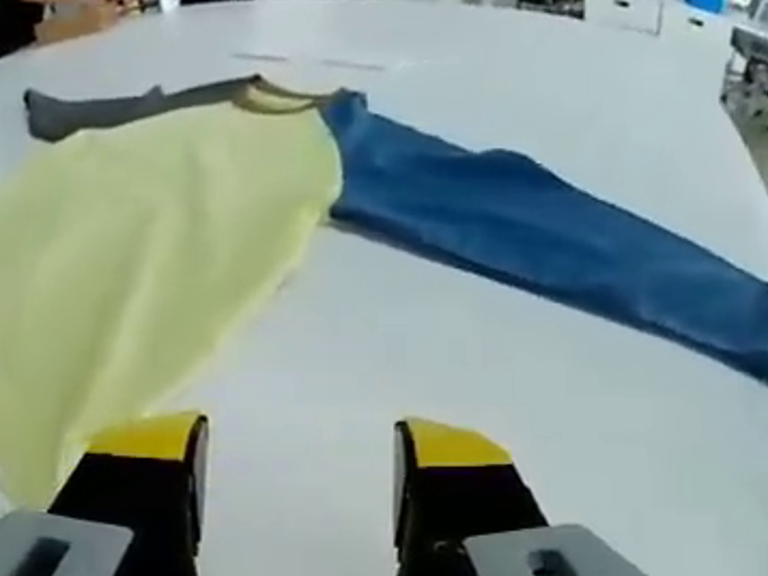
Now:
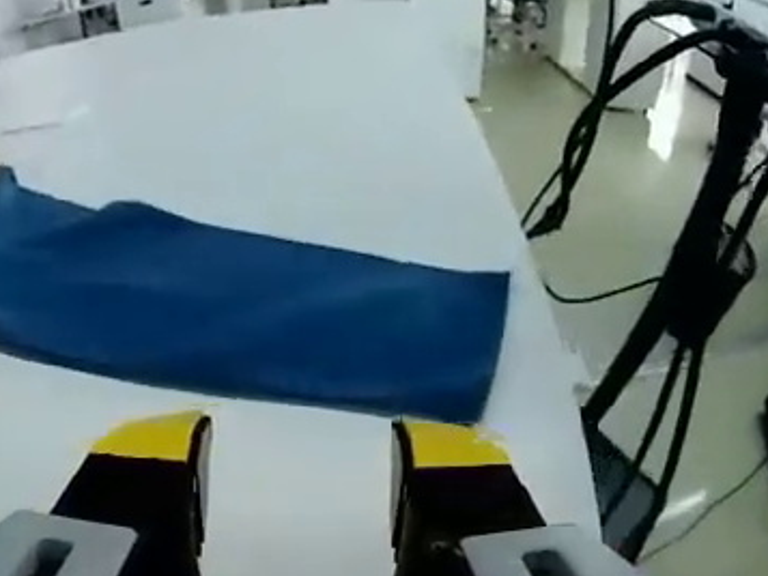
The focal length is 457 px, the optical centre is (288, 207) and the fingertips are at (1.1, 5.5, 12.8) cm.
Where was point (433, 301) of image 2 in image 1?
[747, 293]
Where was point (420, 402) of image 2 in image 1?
[745, 361]
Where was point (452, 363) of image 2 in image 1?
[761, 340]
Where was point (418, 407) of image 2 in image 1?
[741, 363]
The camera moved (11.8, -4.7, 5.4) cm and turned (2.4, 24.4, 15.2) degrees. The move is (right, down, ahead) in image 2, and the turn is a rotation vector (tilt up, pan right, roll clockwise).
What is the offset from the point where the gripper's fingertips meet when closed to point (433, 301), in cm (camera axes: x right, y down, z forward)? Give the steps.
In image 1: (747, 293)
Lens distortion: too large to triangulate
Depth ≈ 20.6 cm
Right of the camera ≈ 6.9 cm
Down from the camera ≈ 4.5 cm
Offset = (right, down, depth) - fingertips = (6.9, 4.5, 20.6) - (1.1, 5.5, 12.8) = (5.8, -1.0, 7.8) cm
Would closing now pinch that exact spot? no
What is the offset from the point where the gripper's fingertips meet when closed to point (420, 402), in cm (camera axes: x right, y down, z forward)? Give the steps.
In image 1: (745, 361)
Lens distortion: too large to triangulate
Depth ≈ 16.3 cm
Right of the camera ≈ 5.2 cm
Down from the camera ≈ 7.7 cm
Offset = (right, down, depth) - fingertips = (5.2, 7.7, 16.3) - (1.1, 5.5, 12.8) = (4.1, 2.2, 3.5) cm
Would closing now pinch that exact spot? no
